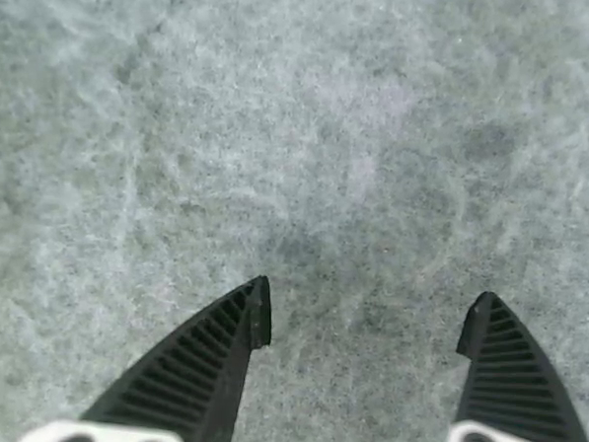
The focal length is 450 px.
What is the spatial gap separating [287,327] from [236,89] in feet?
0.25

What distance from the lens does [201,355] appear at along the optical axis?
0.321ft

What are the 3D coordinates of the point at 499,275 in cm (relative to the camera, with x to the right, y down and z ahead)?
(6.8, 1.8, 15.0)

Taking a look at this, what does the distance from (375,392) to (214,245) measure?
0.07 meters

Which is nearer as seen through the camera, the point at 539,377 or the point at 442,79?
the point at 539,377

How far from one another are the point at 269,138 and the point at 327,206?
0.093 ft

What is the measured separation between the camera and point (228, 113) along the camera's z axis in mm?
140

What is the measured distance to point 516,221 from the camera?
0.491 ft

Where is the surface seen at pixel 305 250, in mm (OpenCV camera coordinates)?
(3, 9, 143)

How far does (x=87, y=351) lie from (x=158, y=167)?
0.06 metres

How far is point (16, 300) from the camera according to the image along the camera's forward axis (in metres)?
0.14

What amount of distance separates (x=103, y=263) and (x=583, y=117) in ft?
0.54

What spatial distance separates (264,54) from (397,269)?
8.1 centimetres

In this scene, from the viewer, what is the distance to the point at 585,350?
0.507ft

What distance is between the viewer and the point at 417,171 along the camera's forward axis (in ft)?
0.48

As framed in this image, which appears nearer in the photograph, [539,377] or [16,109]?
[539,377]

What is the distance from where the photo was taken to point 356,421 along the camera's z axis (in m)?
0.15

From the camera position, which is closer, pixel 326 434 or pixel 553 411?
pixel 553 411

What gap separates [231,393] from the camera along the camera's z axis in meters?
0.10

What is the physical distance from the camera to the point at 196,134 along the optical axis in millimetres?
139

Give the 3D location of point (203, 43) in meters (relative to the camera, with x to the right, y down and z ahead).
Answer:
(-0.028, -0.055, 0.137)
